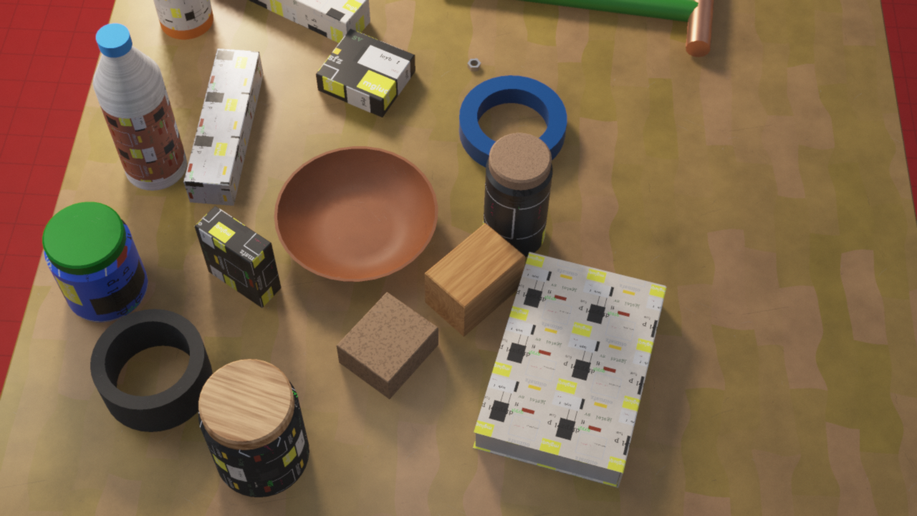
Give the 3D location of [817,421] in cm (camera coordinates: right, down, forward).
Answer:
(33.1, 15.0, 113.1)

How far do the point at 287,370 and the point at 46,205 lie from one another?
1.028m

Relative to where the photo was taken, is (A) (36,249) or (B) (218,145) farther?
(A) (36,249)

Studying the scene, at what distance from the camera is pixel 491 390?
43.52 inches

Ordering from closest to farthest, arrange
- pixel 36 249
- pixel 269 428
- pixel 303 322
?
1. pixel 269 428
2. pixel 303 322
3. pixel 36 249

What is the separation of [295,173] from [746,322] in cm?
46.9

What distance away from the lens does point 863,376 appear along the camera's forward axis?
3.791ft

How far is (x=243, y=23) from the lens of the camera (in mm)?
1385

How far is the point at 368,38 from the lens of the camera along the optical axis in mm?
1337

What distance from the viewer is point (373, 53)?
4.349 ft

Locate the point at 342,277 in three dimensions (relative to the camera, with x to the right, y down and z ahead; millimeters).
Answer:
(-111, 19, 1180)

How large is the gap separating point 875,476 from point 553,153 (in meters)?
0.447

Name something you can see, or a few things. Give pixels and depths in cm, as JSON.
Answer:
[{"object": "book", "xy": [571, 370], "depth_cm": 111.7}]

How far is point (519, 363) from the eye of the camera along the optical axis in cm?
112.0

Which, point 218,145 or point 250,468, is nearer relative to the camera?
point 250,468

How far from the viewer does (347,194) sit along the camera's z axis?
1.256m

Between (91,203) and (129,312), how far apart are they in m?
0.114

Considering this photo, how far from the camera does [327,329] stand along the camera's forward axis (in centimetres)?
117.7
